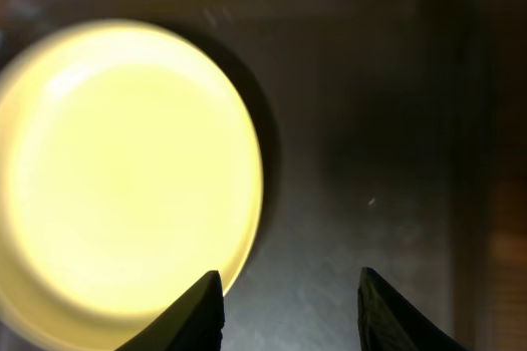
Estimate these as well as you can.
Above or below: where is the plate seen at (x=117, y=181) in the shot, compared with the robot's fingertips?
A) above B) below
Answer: A
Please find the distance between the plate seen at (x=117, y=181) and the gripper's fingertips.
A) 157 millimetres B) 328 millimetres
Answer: A
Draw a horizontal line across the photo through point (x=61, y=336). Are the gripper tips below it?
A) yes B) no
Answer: B
